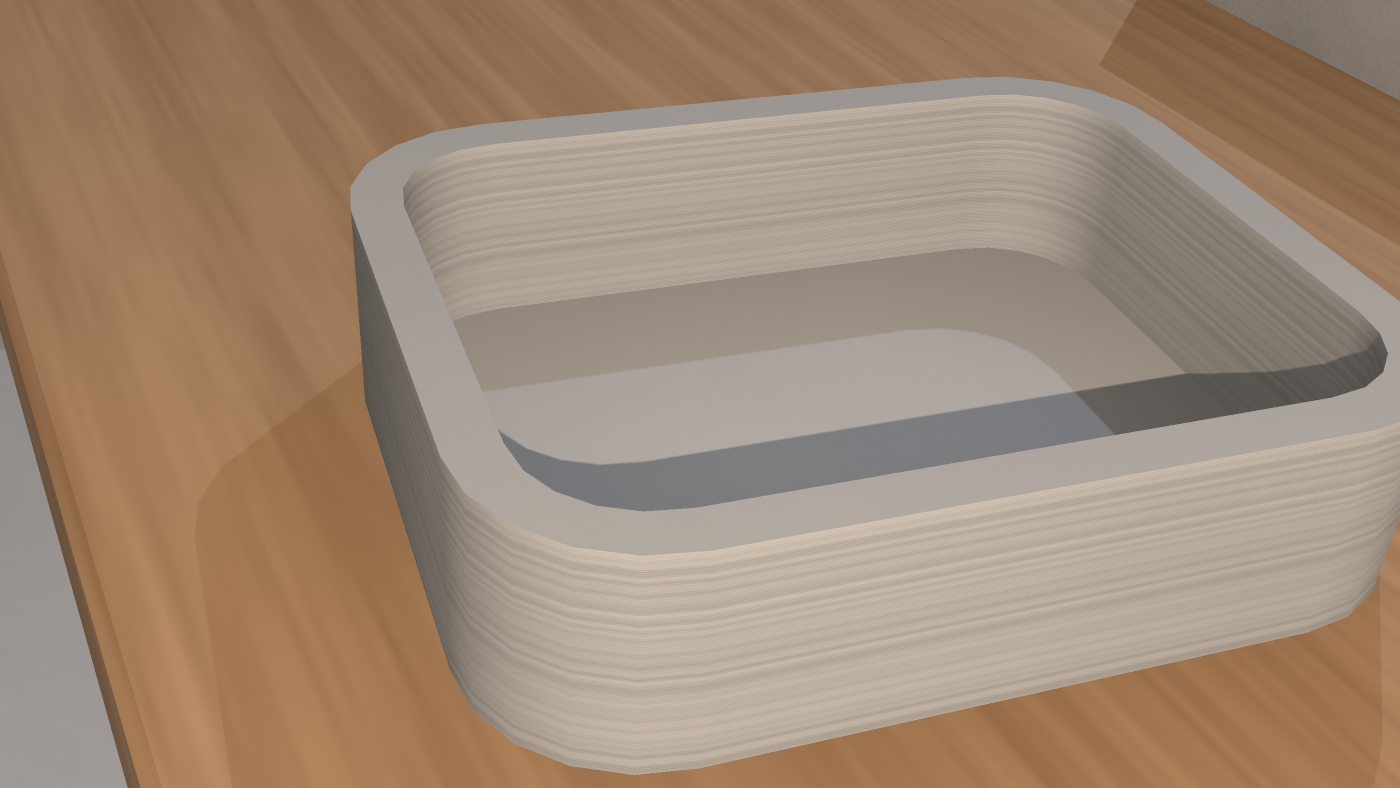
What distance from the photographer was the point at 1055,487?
0.178m

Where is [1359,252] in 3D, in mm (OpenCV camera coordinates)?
(117, -25, 293)

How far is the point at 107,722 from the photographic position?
119.0 cm

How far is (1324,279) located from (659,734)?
0.109 metres

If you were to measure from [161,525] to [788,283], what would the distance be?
10.6 cm

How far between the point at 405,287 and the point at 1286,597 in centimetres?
11.5

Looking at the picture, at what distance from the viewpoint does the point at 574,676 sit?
6.88 inches

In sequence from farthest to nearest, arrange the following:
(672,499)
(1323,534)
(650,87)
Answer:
(650,87), (672,499), (1323,534)

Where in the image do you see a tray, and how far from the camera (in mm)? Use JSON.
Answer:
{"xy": [850, 359], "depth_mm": 250}

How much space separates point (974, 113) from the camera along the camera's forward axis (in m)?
0.267

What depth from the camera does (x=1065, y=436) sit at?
0.235 metres

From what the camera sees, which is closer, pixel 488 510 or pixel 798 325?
pixel 488 510

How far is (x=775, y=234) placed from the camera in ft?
0.875

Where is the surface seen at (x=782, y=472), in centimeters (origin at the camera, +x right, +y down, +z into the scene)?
(1.1, 1.1, 22.5)

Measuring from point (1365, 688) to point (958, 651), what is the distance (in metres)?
0.053

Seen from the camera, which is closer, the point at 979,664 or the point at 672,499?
the point at 979,664

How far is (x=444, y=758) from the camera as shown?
182 millimetres

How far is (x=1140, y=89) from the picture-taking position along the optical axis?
13.80 inches
